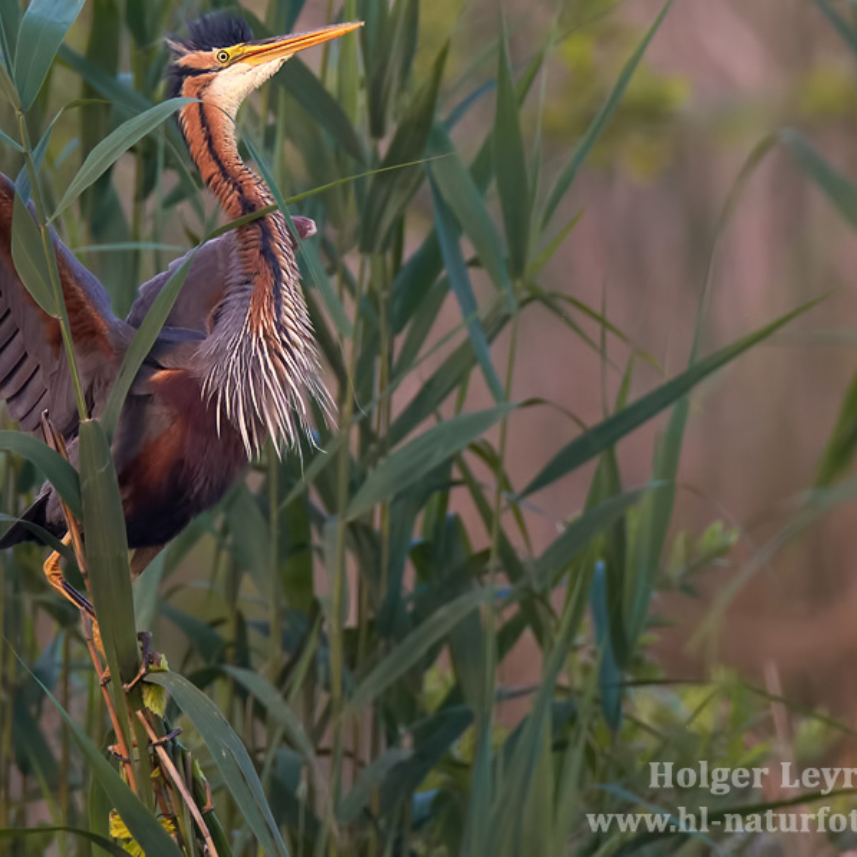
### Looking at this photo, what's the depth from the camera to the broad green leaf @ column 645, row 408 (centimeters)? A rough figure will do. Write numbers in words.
one hundred eighty-five centimetres

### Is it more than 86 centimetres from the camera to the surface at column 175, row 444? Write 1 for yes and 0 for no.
1

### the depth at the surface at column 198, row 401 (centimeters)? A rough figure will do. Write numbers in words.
one hundred fifty-seven centimetres

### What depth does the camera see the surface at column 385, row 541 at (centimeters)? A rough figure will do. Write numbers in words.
one hundred ninety-seven centimetres

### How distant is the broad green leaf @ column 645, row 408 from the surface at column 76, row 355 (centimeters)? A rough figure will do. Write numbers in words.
fifty-nine centimetres

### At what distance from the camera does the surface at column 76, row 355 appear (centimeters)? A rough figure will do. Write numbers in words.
one hundred fifty-four centimetres

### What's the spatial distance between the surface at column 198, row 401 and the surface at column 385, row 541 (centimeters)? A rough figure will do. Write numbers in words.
forty-five centimetres

